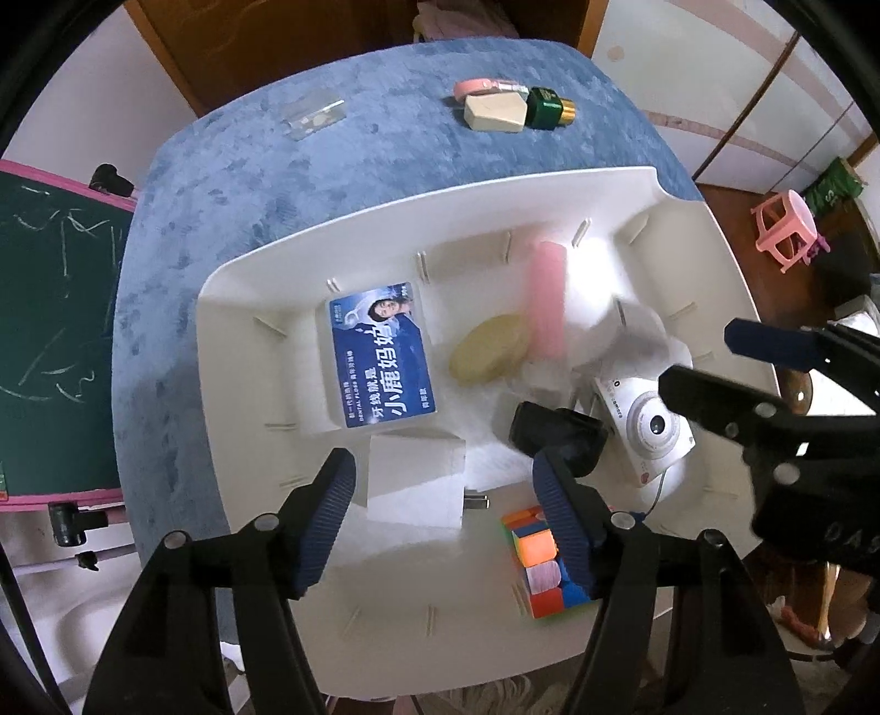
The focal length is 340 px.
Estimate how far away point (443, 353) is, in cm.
21.4
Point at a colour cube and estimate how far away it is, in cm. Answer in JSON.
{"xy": [542, 566], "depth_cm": 14.0}
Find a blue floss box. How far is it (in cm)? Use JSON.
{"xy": [380, 358], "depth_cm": 18.1}
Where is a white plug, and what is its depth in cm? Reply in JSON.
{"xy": [413, 478], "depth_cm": 17.3}
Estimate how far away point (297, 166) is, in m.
0.250
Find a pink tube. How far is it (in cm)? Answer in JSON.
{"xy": [544, 297], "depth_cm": 20.3}
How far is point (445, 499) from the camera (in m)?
0.171
